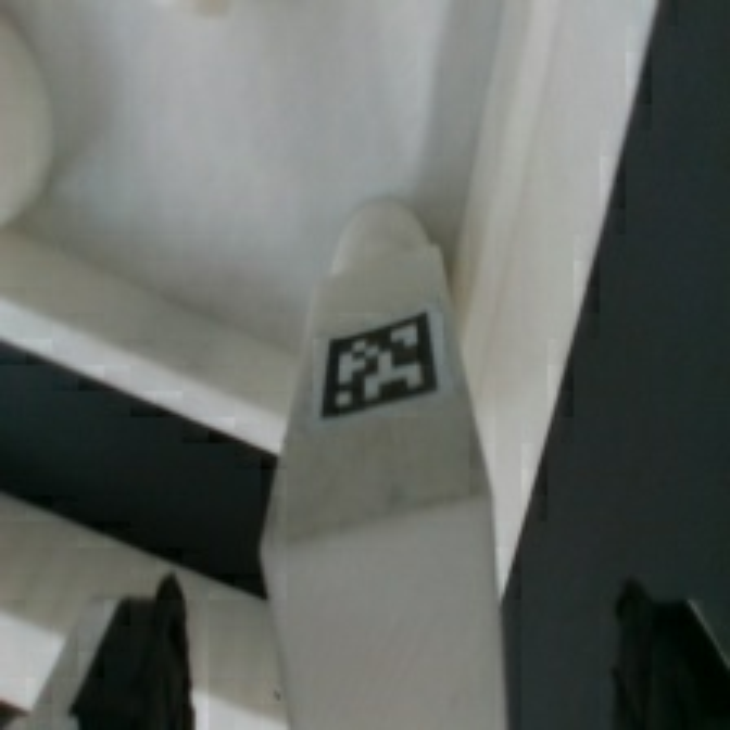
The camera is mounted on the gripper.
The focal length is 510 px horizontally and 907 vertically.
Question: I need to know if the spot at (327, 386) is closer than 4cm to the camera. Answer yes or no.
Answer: No.

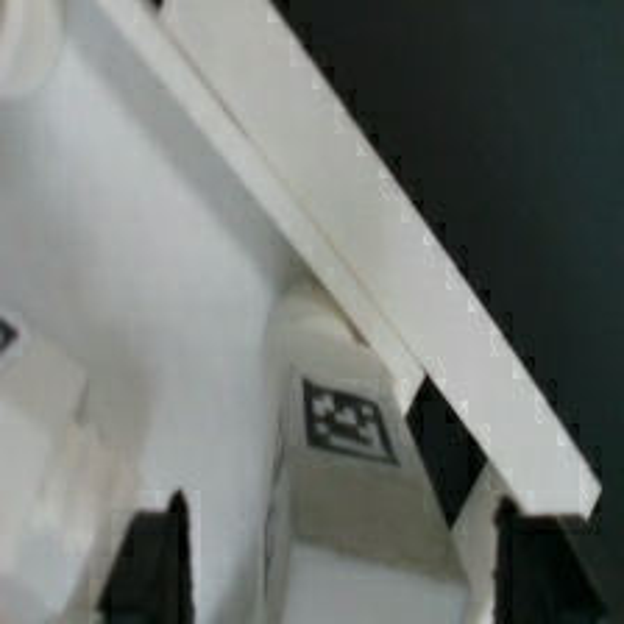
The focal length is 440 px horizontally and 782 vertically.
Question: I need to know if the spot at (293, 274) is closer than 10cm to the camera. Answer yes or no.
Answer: No.

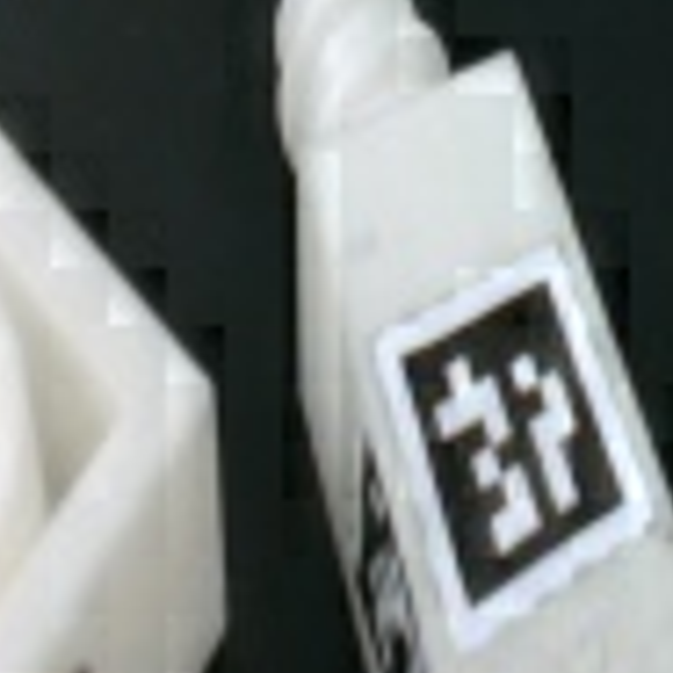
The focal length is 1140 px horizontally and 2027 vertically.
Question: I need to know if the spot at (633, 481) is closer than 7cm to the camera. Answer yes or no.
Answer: No.

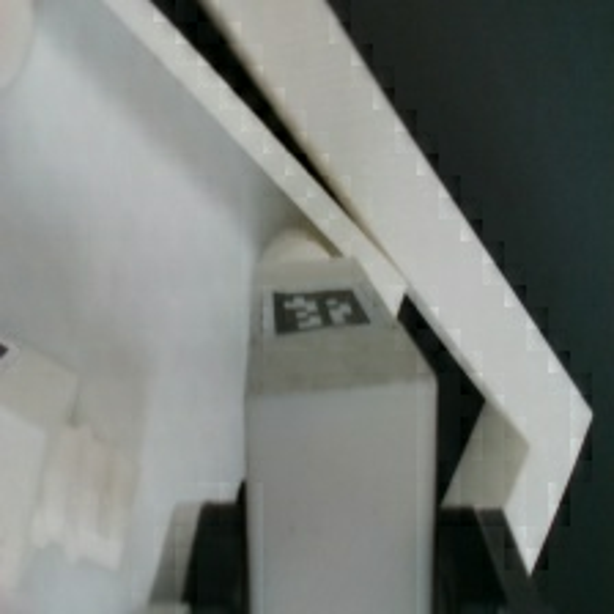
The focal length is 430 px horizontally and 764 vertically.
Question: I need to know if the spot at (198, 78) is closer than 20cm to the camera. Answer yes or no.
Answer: Yes.

